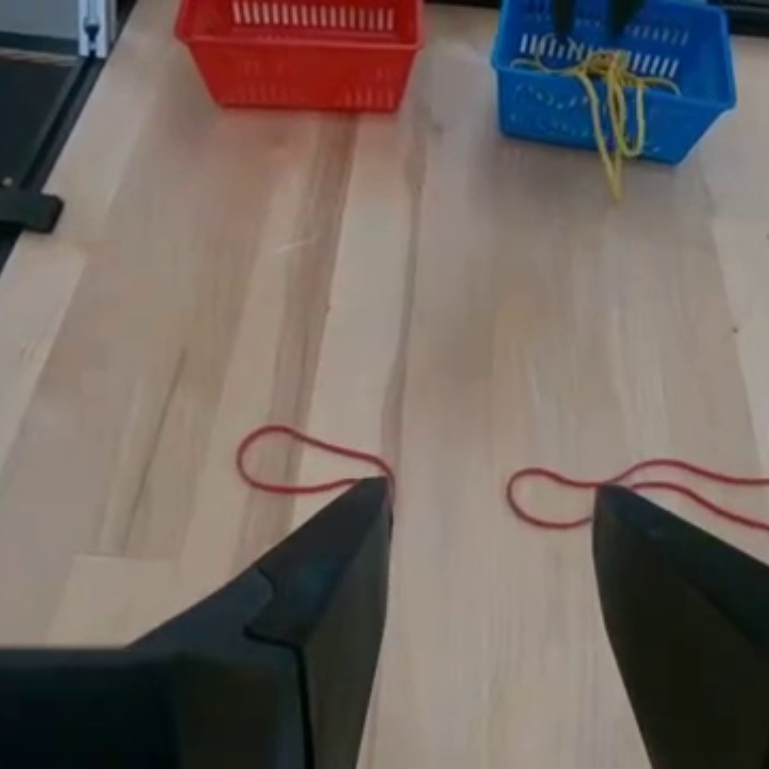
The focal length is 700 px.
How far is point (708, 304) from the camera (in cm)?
41.1
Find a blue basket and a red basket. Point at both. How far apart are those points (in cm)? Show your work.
Blue basket: at (673, 39), depth ≈ 49.2 cm
Red basket: at (317, 54), depth ≈ 43.1 cm
Offset across the image ≈ 24.7 cm
Depth offset = 49.2 − 43.1 = 6.1 cm
Total distance = √(offset across the image² + depth offset²) = √(24.7² + 6.1²) = 25.4 cm
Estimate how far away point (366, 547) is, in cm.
8.0
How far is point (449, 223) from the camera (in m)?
0.430
